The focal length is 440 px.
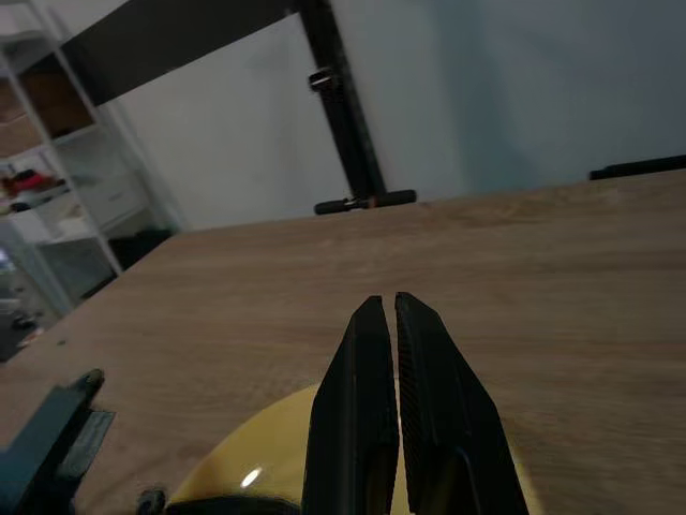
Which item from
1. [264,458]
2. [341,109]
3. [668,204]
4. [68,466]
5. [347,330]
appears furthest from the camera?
[341,109]

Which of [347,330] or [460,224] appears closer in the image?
[347,330]

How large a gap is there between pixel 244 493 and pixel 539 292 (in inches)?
9.23

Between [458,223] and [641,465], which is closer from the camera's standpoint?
[641,465]

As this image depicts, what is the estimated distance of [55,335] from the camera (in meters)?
0.559

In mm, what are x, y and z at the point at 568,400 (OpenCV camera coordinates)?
(117, 78, 223)

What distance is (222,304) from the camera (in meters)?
0.476

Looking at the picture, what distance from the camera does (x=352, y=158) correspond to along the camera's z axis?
1.021 m

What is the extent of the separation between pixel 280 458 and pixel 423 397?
0.679ft

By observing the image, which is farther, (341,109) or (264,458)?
(341,109)

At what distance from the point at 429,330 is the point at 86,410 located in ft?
0.584

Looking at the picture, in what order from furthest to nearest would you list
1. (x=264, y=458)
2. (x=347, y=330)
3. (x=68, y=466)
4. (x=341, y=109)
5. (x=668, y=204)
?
1. (x=341, y=109)
2. (x=668, y=204)
3. (x=264, y=458)
4. (x=68, y=466)
5. (x=347, y=330)

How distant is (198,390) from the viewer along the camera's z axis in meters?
0.349

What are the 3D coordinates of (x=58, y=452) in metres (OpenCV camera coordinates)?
(-0.113, 0.080, 0.173)

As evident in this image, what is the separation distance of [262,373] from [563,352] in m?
0.214

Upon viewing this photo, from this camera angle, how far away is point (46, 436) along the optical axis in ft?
0.568

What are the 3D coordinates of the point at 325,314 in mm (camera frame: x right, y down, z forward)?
(-15, 57, 385)

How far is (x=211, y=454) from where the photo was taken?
0.862ft

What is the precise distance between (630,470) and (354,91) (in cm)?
97.1

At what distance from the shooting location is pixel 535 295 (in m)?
0.312

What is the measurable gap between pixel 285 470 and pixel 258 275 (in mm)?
293

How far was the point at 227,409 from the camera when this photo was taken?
313mm

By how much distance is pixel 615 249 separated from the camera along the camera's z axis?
12.96 inches
